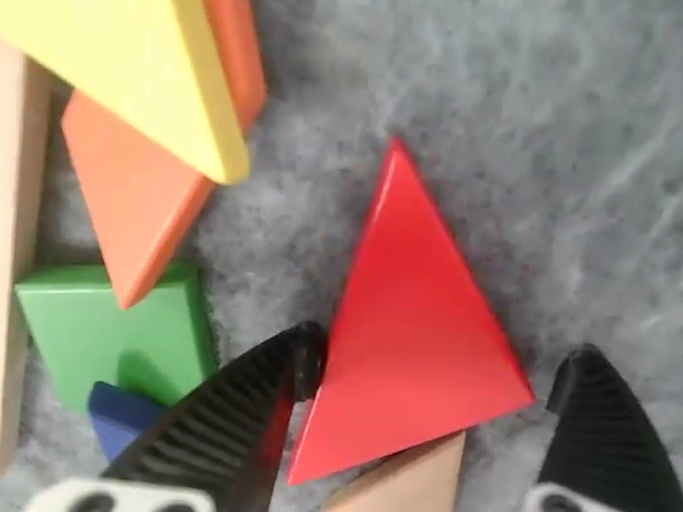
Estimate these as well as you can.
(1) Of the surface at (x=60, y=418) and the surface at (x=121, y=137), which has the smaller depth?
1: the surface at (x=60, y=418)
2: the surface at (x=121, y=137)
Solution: 2: the surface at (x=121, y=137)
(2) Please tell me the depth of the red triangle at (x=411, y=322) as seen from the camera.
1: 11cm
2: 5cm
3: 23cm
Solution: 1: 11cm
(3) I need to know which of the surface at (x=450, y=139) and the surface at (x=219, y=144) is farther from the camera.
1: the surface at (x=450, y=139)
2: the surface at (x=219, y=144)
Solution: 1: the surface at (x=450, y=139)
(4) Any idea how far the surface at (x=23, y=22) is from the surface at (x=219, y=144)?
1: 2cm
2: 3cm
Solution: 2: 3cm
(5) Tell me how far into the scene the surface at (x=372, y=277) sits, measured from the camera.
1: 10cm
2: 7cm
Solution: 1: 10cm
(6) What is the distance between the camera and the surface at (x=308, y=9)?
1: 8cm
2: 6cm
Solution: 1: 8cm
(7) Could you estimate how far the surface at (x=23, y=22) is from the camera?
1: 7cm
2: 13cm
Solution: 1: 7cm
